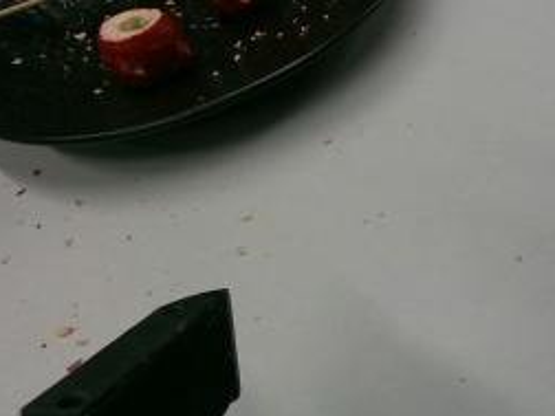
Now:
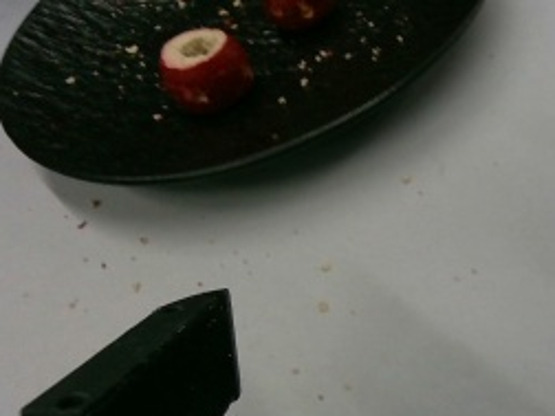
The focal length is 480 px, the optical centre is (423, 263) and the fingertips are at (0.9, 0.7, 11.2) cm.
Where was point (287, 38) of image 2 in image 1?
[227, 23]
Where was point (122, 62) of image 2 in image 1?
[70, 47]
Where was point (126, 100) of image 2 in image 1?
[70, 78]
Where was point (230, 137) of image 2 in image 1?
[162, 104]
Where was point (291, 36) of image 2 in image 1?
[231, 21]
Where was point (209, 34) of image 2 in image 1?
[147, 13]
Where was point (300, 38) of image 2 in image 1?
[239, 22]
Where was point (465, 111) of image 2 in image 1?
[388, 80]
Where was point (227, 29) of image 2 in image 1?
[169, 12]
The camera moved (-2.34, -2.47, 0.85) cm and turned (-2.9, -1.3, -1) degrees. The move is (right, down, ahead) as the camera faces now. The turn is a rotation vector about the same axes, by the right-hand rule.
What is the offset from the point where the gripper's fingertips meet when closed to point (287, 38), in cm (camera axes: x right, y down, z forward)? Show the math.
In image 1: (227, 23)
Lens distortion: small
Without the rotation = (227, 23) rotated by (2.9, 1.3, 1) degrees = (239, -9)
Disparity in x = 239 - 287 = -48 px
Pixels from centre = 239 - 423 = -184 px
Depth = (focal length * move right - pixels from centre * move ahead) / disparity = (480 * (-2.34) - (-184) * 0.85) / (-48) = (-1123.2 - (-156.4)) / (-48) = -966.8 / (-48) = 20.1 cm
Right of the camera = (x - centre x) * depth / focal length = (287 - 423) * 20.1 / 480 = -5.7 cm
Down from the camera = (y - centre y) * depth / focal length = (38 - 263) * 20.1 / 480 = -9.4 cm
Offset = (right, down, depth) - fingertips = (-5.7, -9.4, 20.1) - (0.9, 0.7, 11.2) = (-6.6, -10.1, 8.9) cm
Between the fingers? no
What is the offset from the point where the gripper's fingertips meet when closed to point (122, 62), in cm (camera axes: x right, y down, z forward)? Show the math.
In image 1: (70, 47)
Lens distortion: small
Without the rotation = (70, 47) rotated by (2.9, 1.3, 1) degrees = (82, 15)
Disparity in y = 15 - 62 = -47 px
Pixels from centre = 15 - 263 = -248 px
Depth = (focal length * move down - pixels from centre * move ahead) / disparity = (480 * (-2.47) - (-248) * 0.85) / (-47) = (-1185.6 - (-210.8)) / (-47) = -974.8 / (-47) = 20.7 cm
Right of the camera ≈ -13.1 cm
Down from the camera ≈ -8.8 cm
Offset = (right, down, depth) - fingertips = (-13.1, -8.8, 20.7) - (0.9, 0.7, 11.2) = (-14.0, -9.5, 9.5) cm
Between the fingers? no
